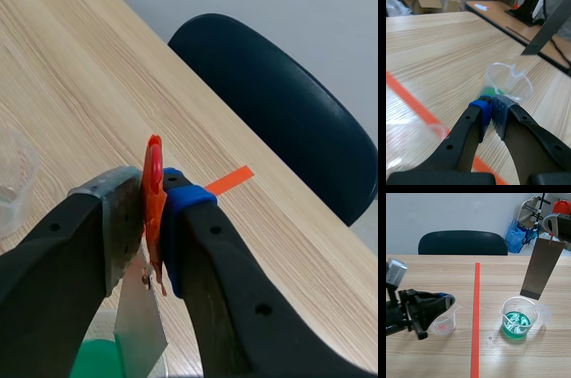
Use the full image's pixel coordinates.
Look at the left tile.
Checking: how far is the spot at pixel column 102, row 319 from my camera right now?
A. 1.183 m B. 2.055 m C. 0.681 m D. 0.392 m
D
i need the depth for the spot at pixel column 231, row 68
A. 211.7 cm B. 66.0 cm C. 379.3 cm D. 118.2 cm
B
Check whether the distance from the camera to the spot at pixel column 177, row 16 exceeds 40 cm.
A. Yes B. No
A
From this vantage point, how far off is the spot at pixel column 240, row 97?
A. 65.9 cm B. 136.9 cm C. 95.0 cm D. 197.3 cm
A
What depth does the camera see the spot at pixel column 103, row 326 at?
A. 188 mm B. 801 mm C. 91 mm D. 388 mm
D
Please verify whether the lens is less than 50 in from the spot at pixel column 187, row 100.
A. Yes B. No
A
